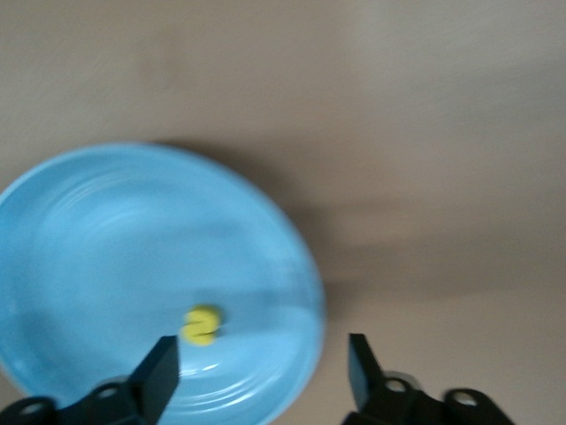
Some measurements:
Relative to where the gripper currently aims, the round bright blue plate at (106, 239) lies 9 cm left and 5 cm up.
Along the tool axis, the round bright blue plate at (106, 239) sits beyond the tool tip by 4 cm.
